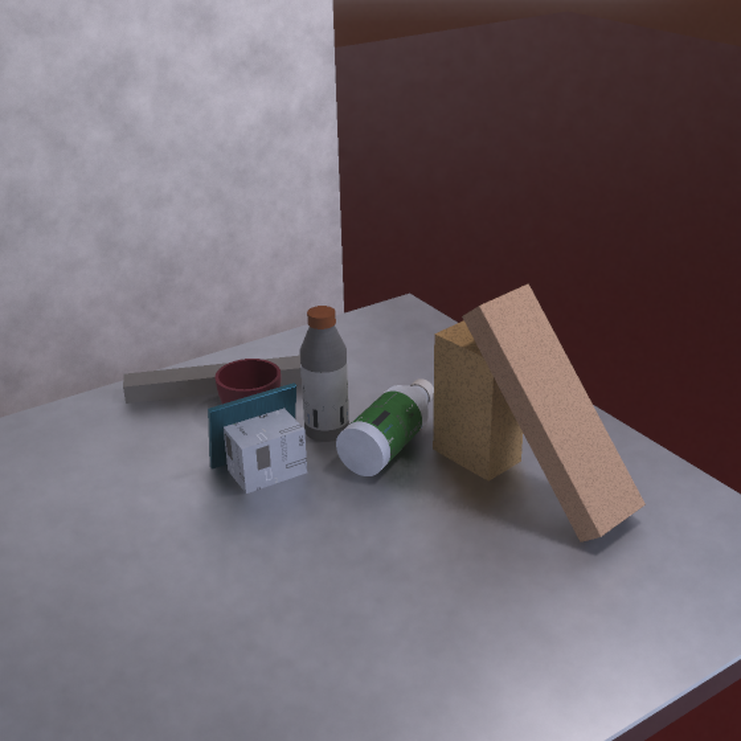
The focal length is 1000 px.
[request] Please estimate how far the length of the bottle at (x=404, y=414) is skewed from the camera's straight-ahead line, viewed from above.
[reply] 31 deg
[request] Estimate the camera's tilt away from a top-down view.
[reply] 60 deg
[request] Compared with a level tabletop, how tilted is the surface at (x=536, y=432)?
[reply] 89 deg
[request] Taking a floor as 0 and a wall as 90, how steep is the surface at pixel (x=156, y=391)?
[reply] 89 deg
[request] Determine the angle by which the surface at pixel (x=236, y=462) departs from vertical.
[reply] 0 deg
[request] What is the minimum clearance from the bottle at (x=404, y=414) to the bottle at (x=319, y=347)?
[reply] 2.4cm
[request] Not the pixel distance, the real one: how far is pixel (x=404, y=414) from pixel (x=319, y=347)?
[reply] 11.5cm
